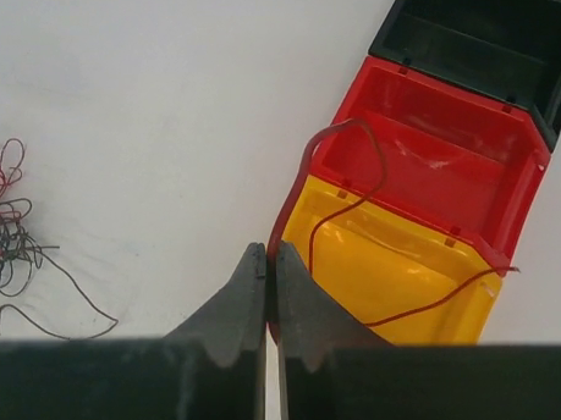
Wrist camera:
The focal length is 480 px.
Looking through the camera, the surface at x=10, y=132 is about 51 cm away.
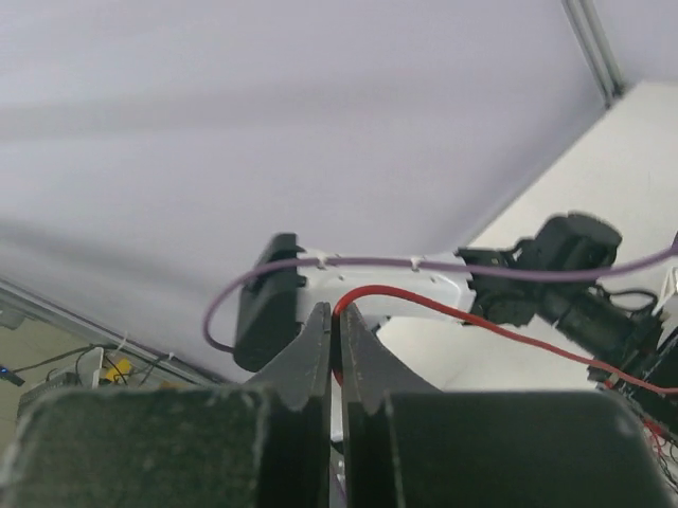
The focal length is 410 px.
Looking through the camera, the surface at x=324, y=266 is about 40 cm away.
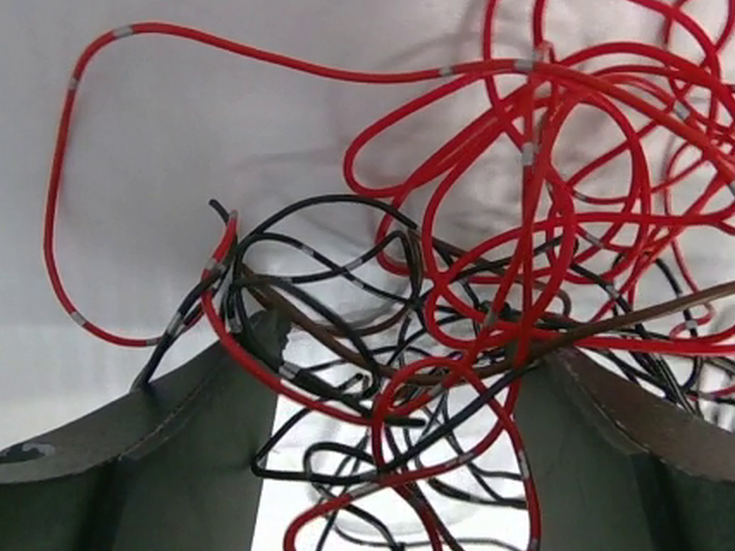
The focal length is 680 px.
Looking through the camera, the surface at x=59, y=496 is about 6 cm away.
